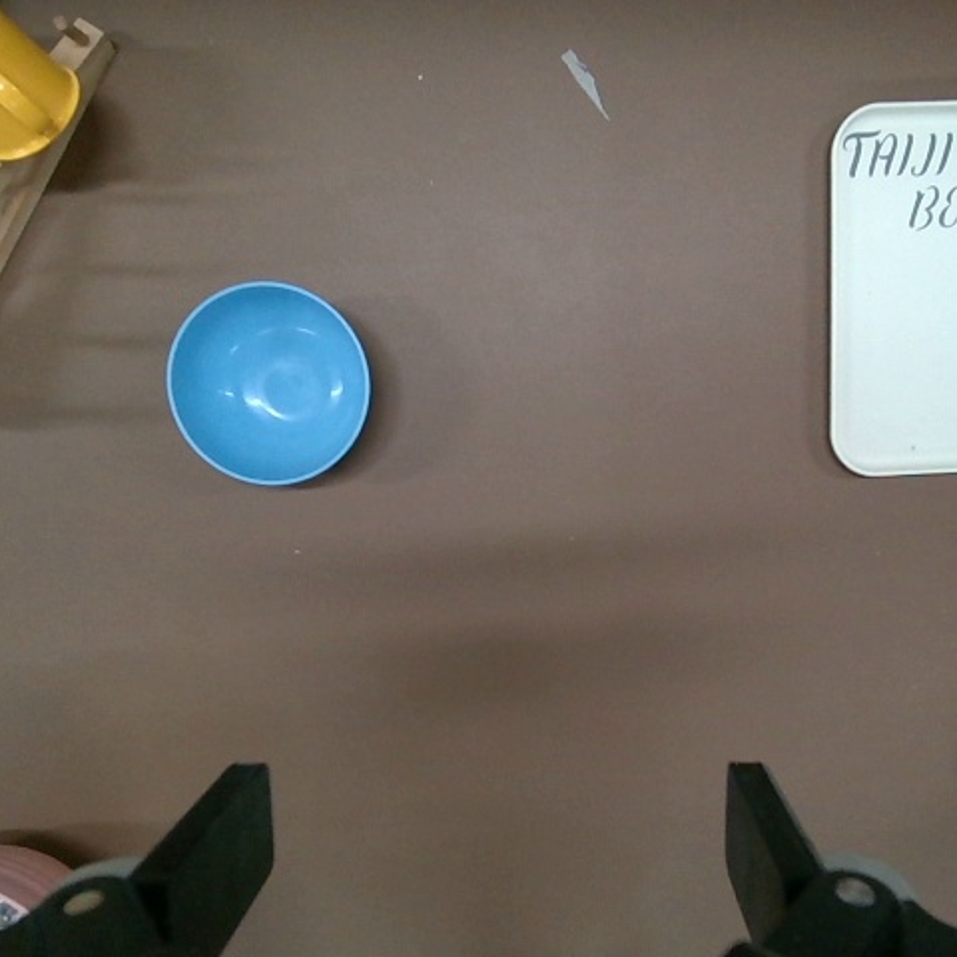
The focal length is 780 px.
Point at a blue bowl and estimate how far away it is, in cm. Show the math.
Location: (268, 367)
Endpoints: (168, 382), (369, 382)
Size in the image = 369 - 168 = 201 px
True size: about 13.3 cm
Depth = focal length * true size / size in the image = 780 * 13.3 / 201 = 51.6 cm
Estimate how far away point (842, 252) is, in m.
0.558
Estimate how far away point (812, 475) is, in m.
0.578
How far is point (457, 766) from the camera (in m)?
0.601
